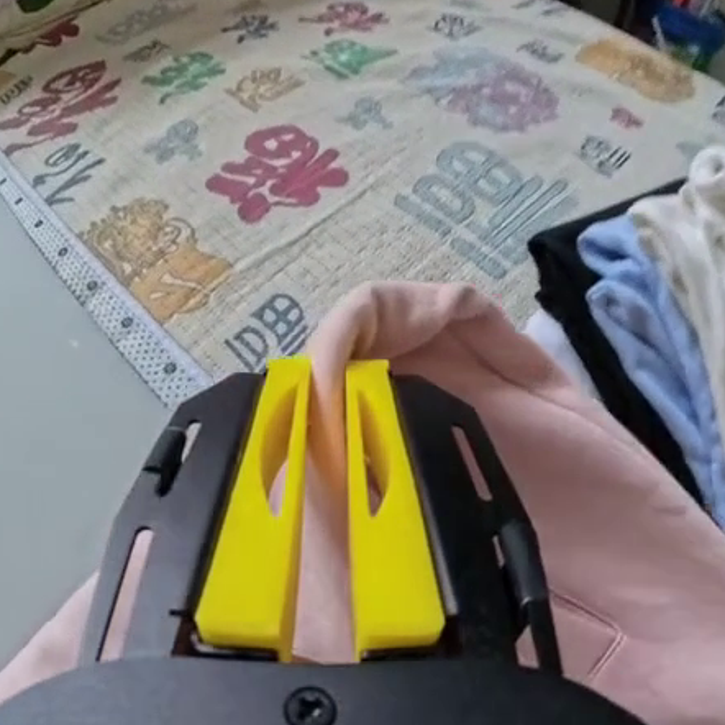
### Estimate how far from the lens the patterned bed mat at (319, 104) is. (in centimetres) Round it. Reply in plain English.
The z-distance from the camera to the patterned bed mat at (319, 104) is 60 cm.

### How far is the patterned bed mat at (319, 104) to the spot at pixel (297, 120), in centimetres? Round it. Reply in plain English.
The distance of the patterned bed mat at (319, 104) from the spot at pixel (297, 120) is about 5 cm.

### What's the depth to the spot at pixel (323, 63), in centimetres? Round it. Reply in plain English.
The distance from the camera to the spot at pixel (323, 63) is 65 cm.

### From the camera's point of view, which is nearer: the spot at pixel (197, 317) or the spot at pixel (606, 46)? Reply in plain English.
Measured from the camera, the closer of the spot at pixel (197, 317) and the spot at pixel (606, 46) is the spot at pixel (197, 317).

### depth of the spot at pixel (71, 17)
(in centimetres) Round it. Reply in plain English.
The distance between the camera and the spot at pixel (71, 17) comes out to 73 cm.

